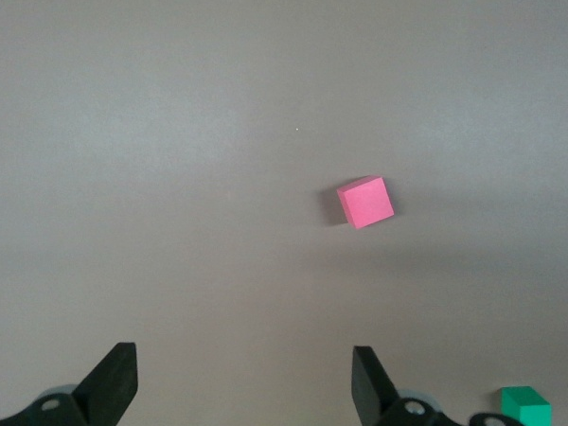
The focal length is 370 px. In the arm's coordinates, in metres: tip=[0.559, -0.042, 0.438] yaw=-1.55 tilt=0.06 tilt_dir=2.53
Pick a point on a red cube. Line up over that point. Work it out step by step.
Red cube: pixel (365, 202)
Going straight down, the gripper lands at: (271, 228)
Error right in the image: about 0.139 m
Error up in the image: about 0.045 m
Image right, in the arm's axes = (cos(yaw), sin(yaw)) = (cos(-1.55), sin(-1.55)) = (0.021, -1.000)
Image up, in the arm's axes = (-sin(yaw), cos(yaw)) = (1.000, 0.021)
Move = error right * image right + error up * image up = 0.139 * (0.021, -1.000) + 0.045 * (1.000, 0.021) = (0.048, -0.138) m
Goal = tip + move = (0.559, -0.042) + (0.048, -0.138) = (0.607, -0.180) m
Length of the move = sqrt(0.048^2 + (-0.138)^2) = 0.146 m
Already lined up (within 0.02 m)? 0.146 >= 0.02, so no
